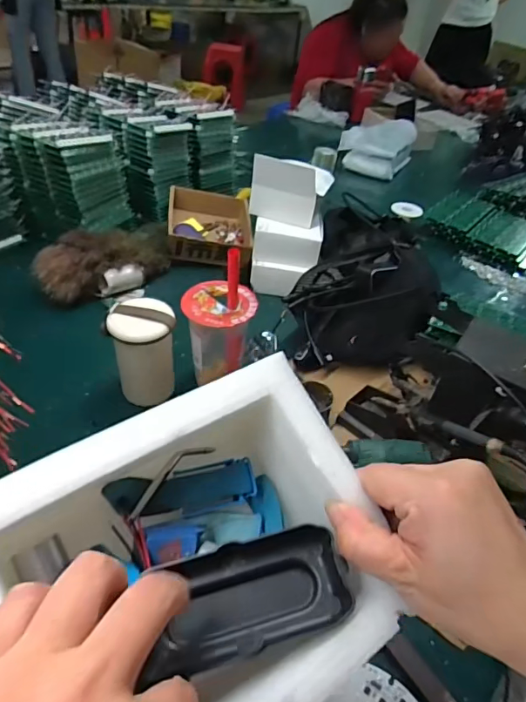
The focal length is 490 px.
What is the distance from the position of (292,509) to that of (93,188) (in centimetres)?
67.2

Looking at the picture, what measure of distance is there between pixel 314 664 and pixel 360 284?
0.533 metres

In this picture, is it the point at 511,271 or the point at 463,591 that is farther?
the point at 511,271

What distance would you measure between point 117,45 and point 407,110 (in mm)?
1572

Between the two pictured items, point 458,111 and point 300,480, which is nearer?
point 300,480

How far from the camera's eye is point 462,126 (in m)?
1.869

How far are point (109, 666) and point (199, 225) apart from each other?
0.823 m

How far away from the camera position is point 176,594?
19.5 centimetres

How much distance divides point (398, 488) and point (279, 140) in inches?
69.61

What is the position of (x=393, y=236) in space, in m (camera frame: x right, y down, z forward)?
(0.223, -0.196, 0.833)

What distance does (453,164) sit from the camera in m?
1.732

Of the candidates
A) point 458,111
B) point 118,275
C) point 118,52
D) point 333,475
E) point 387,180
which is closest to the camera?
point 333,475

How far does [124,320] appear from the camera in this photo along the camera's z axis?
0.566 m

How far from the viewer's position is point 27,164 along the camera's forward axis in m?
0.798

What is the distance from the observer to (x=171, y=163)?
35.76 inches

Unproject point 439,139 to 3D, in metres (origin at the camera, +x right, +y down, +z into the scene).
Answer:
(0.630, -0.754, 1.734)

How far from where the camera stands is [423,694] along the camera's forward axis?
40.8 cm

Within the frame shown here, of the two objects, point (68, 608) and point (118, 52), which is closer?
point (68, 608)

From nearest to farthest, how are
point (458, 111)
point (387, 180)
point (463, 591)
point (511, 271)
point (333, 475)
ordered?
1. point (463, 591)
2. point (333, 475)
3. point (511, 271)
4. point (387, 180)
5. point (458, 111)

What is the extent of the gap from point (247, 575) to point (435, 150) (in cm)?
189.4

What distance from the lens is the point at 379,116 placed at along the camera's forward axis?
1652mm

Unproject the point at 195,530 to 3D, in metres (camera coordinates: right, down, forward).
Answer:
(-0.040, 0.108, 0.291)

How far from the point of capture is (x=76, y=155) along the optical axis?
0.736m
